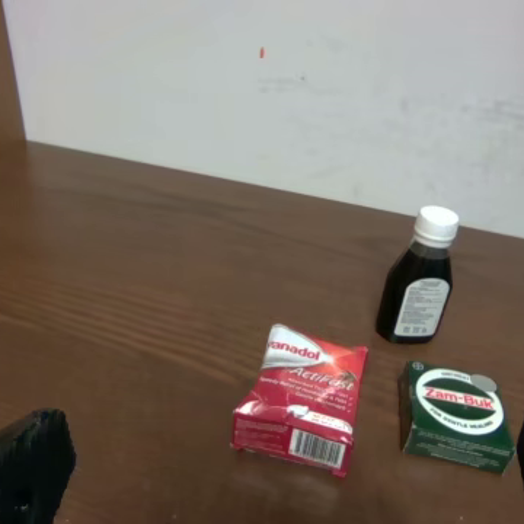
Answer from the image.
tool tip to the red Panadol packet, distance please
[A] 32.3 cm
[B] 18.5 cm
[C] 56.3 cm
[D] 98.2 cm
[B]
How far across, left or right, is the white cap from the jaws?
[A] left by 10.7 cm
[B] right by 10.7 cm
[B]
What distance is the green Zam-Buk box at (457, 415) from the robot's fingertips?
[A] 23.3 cm
[B] 12.3 cm
[A]
Give the along-axis distance from the fingertip plane to the white cap.
[A] 34.9 cm
[B] 50.6 cm
[C] 24.1 cm
[D] 73.4 cm
[C]
